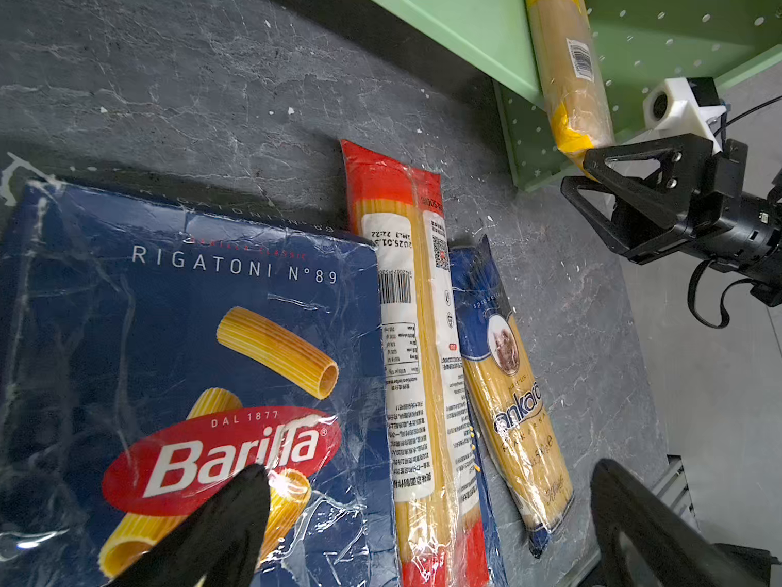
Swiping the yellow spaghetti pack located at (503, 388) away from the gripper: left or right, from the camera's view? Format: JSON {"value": "right"}
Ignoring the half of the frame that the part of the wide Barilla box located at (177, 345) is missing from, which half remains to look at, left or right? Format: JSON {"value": "left"}
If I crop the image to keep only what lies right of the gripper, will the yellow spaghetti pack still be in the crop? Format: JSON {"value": "yes"}
